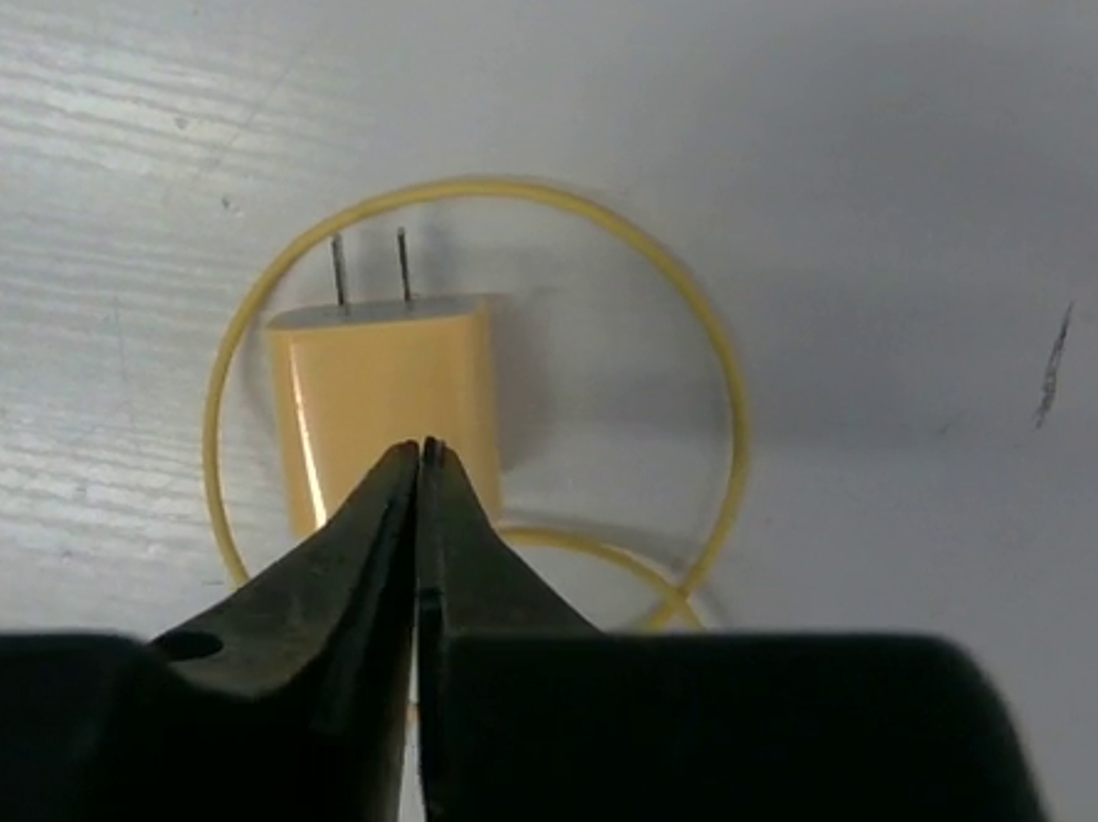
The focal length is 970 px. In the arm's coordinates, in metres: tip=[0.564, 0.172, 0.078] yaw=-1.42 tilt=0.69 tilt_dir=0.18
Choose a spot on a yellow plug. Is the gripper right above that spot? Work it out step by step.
Yellow plug: pixel (386, 386)
Going straight down, the gripper lands at: (430, 416)
Gap right in the picture ~ -0.007 m
Gap up in the picture ~ 0.006 m
Picture right, in the arm's axes = (cos(yaw), sin(yaw)) = (cos(-1.42), sin(-1.42)) = (0.150, -0.989)
Picture up, in the arm's axes = (-sin(yaw), cos(yaw)) = (0.989, 0.150)
Move = gap right * picture right + gap up * picture up = -0.007 * (0.150, -0.989) + 0.006 * (0.989, 0.150) = (0.005, 0.008) m
Goal = tip + move = (0.564, 0.172) + (0.005, 0.008) = (0.569, 0.180) m
Length of the move = sqrt(0.005**2 + 0.008**2) = 0.009 m
Lined up (within 0.02 m)? 0.009 < 0.02, so yes
